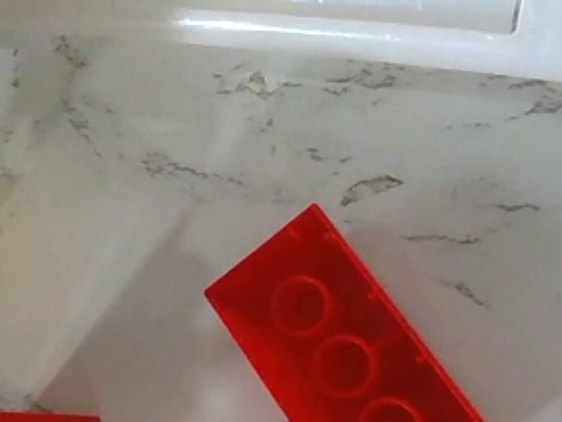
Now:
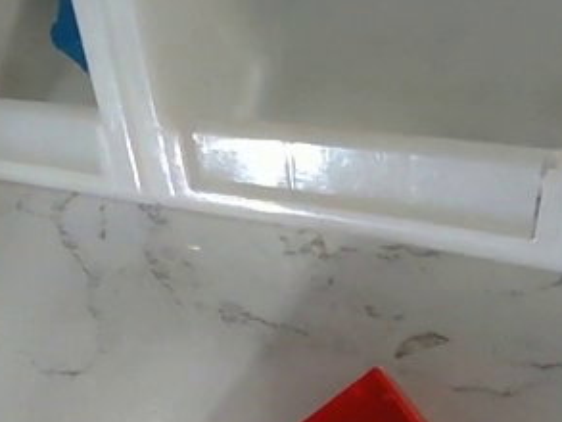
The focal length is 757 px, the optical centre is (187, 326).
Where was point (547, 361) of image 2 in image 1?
[514, 202]
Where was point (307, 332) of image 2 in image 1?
[242, 181]
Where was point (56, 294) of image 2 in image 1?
out of view
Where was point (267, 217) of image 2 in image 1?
[197, 38]
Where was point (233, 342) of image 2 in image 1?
[158, 196]
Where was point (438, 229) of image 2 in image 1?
[391, 30]
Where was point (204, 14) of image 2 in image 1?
out of view
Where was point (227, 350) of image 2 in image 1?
[151, 205]
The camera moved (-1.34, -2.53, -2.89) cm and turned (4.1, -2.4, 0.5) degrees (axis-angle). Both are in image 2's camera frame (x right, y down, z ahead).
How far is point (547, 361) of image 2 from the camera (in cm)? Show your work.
Match in image 1: (514, 202)
Lens distortion: small
Without the rotation = (514, 202) rotated by (-4.1, 2.4, -0.5) degrees = (548, 252)
Parallax in y = 252 − 361 = -109 px
Pixels from centre = 252 − 326 = -74 px
Depth = (focal length × move down − pixels from centre × move ahead) ÷ parallax = (757 × (-2.53) − (-74) × (-2.89)) ÷ (-109) = (-1915.21 − 213.86) ÷ (-109) = -2129.07 ÷ (-109) = 19.5 cm
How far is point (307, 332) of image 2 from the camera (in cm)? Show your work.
Match in image 1: (242, 181)
Lens distortion: small
Without the rotation = (242, 181) rotated by (-4.1, 2.4, -0.5) degrees = (272, 235)
Parallax in y = 235 − 332 = -97 px
Pixels from centre = 235 − 326 = -91 px
Depth = (focal length × move down − pixels from centre × move ahead) ÷ parallax = (757 × (-2.53) − (-91) × (-2.89)) ÷ (-97) = (-1915.21 − 262.99) ÷ (-97) = -2178.2 ÷ (-97) = 22.5 cm
